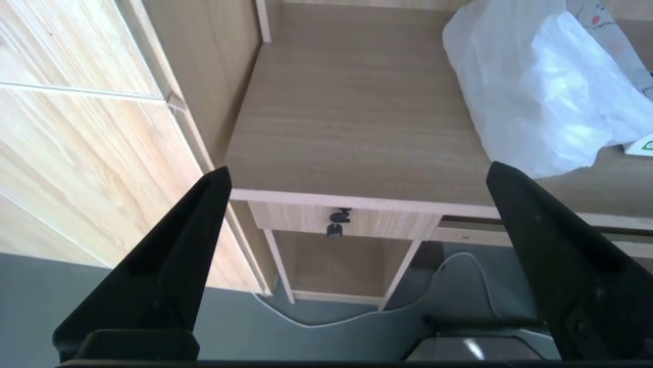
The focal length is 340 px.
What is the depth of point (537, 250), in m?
0.100
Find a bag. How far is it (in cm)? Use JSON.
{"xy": [556, 103], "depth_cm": 35.4}
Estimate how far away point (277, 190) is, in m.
0.446
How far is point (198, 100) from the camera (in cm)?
43.5
